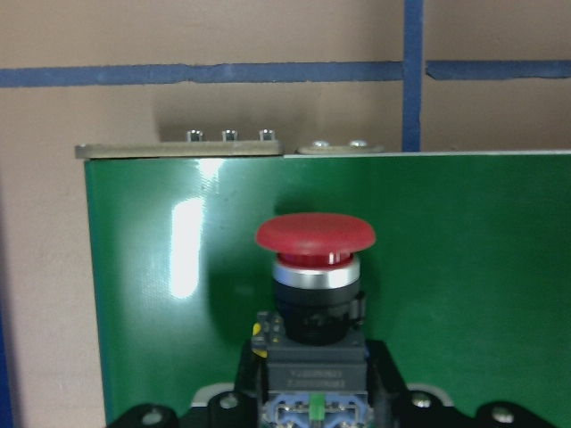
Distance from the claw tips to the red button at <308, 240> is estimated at 0.056 metres.
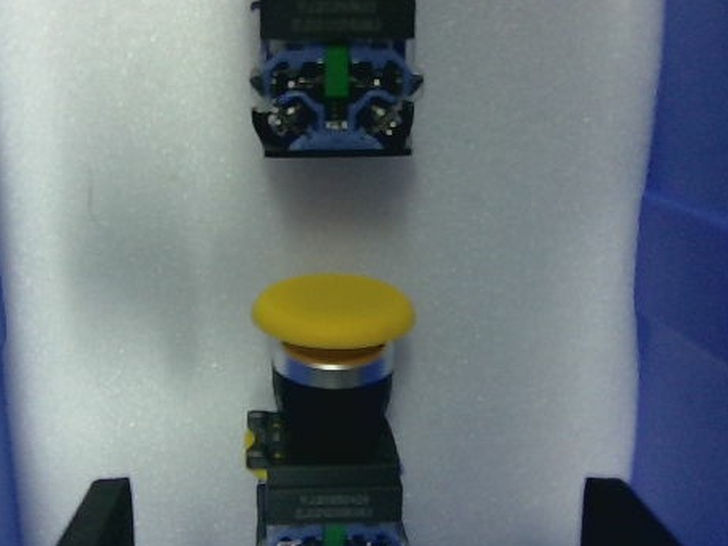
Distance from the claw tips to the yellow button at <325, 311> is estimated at 0.041 metres.
